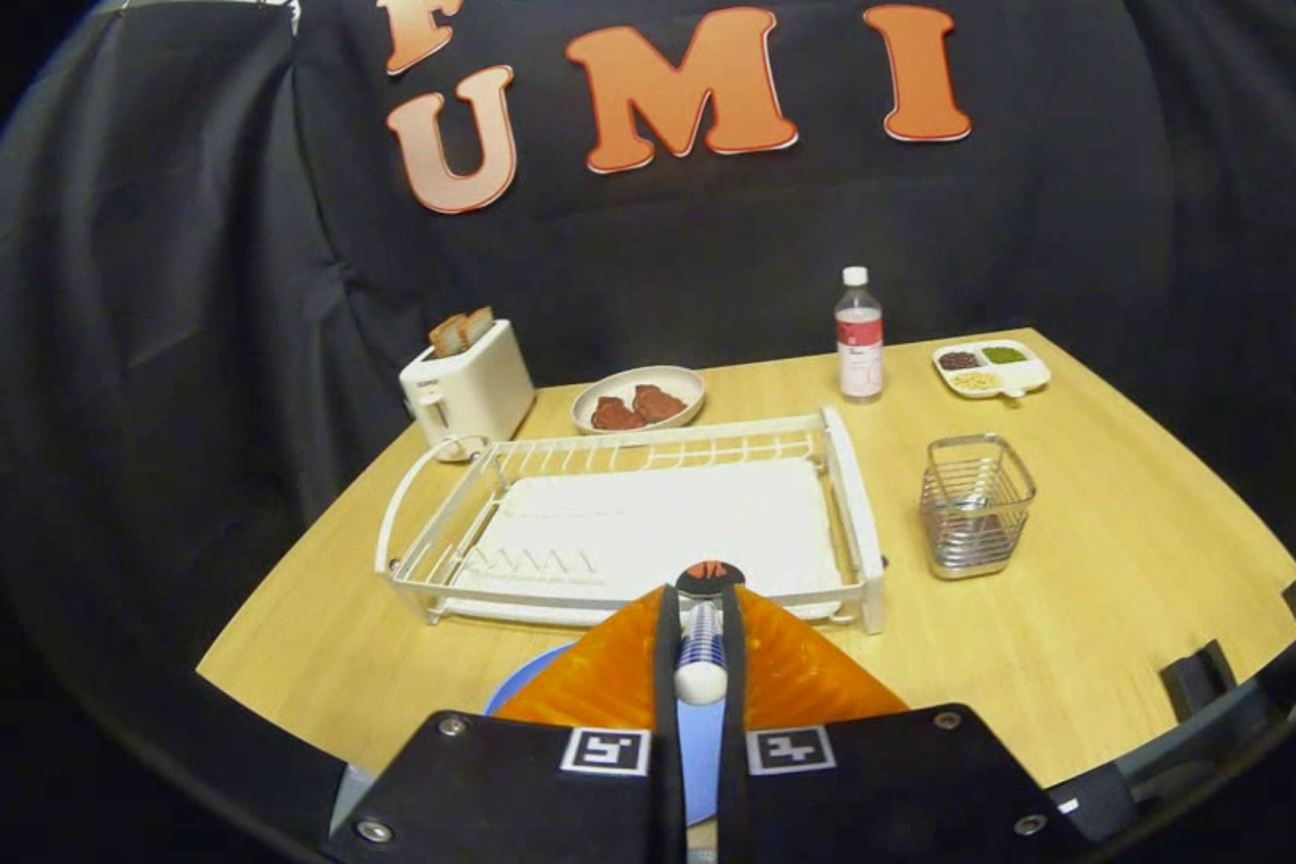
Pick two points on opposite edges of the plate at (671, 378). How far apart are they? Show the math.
True span ≈ 19.5 cm
Opposite edges: (570, 410), (703, 390)
Span in the image = √((703 - 570)² + (410 - 390)²) = 134 px
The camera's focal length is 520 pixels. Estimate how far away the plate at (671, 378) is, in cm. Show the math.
Depth = focal length · true span / span in the image = 520 · 19.5 / 134 = 75.7 cm
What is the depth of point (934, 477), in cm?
36.9
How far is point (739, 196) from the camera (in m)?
0.792
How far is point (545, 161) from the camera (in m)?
0.795
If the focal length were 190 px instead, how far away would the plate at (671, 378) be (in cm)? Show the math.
Depth = focal length · true span / span in the image = 190 · 19.5 / 134 = 27.6 cm
